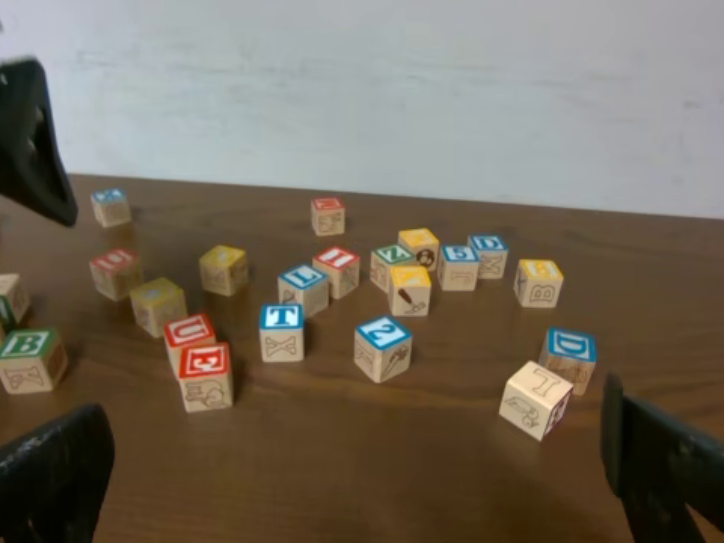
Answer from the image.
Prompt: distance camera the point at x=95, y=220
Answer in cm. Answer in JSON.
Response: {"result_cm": 53.0}

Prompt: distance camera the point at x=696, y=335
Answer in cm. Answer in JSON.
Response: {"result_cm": 39.6}

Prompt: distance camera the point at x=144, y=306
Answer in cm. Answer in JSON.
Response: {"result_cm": 36.0}

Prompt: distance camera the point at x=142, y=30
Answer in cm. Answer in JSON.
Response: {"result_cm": 54.9}

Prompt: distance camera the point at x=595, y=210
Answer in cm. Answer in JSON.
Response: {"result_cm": 59.9}

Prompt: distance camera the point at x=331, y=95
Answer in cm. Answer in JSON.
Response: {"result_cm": 56.6}

